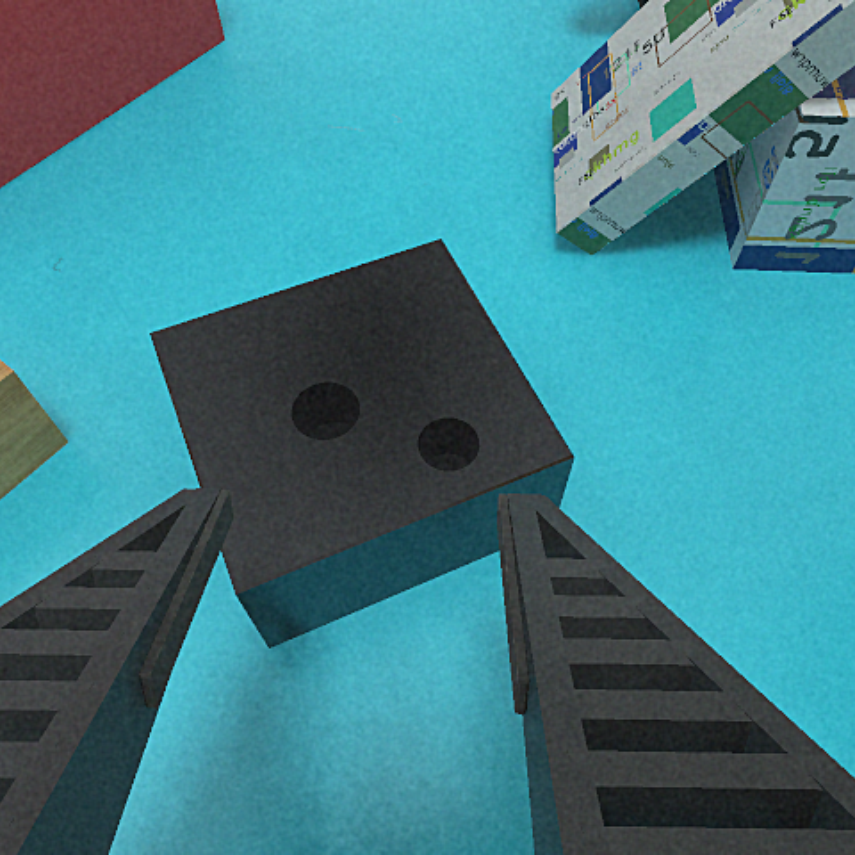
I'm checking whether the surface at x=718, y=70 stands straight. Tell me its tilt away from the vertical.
37 degrees.

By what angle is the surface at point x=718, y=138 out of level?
90 degrees.

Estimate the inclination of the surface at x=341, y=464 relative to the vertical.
90 degrees.

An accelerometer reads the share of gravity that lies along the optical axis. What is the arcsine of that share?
59 degrees.

